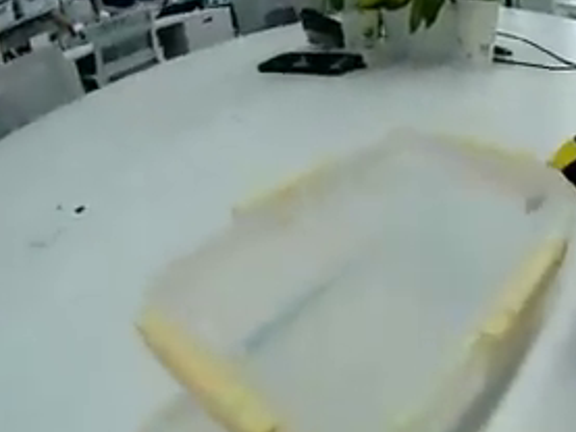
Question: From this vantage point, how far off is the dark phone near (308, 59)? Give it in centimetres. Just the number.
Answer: 70.2

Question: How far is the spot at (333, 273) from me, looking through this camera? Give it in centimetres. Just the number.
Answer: 24.7

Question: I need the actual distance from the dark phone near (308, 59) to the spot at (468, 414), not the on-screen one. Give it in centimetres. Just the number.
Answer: 64.6

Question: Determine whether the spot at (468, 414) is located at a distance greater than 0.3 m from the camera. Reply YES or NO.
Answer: NO.

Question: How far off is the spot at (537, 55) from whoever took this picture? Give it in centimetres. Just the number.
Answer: 71.7

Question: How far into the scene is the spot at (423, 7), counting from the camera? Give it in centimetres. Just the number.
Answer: 58.1

